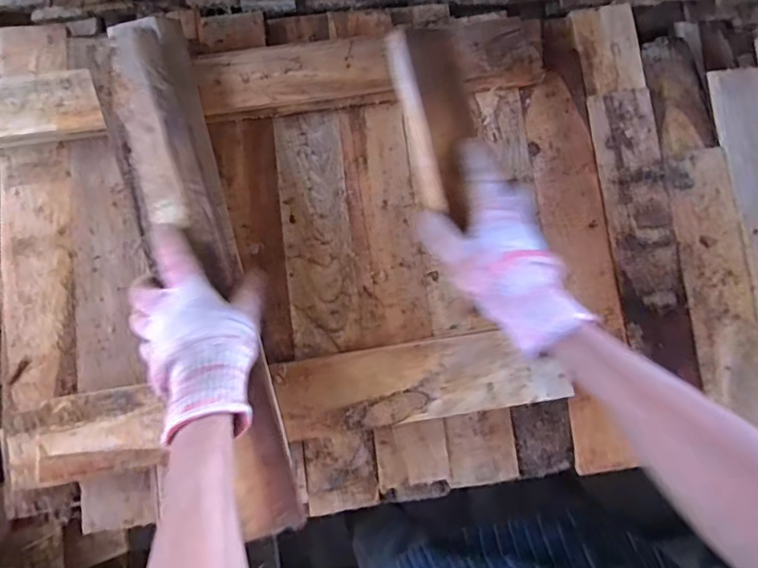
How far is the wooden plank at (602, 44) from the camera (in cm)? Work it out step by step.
Endpoints: (601, 6), (616, 92)
Actual span: about 10.0 cm
Span in pixels = sqrt((616 - 601)^2 + (92 - 6)^2) = 87 px
Focal length: about 540 px
Distance = focal length * actual span / span in pixels = 540 * 10.0 / 87 = 62.1 cm
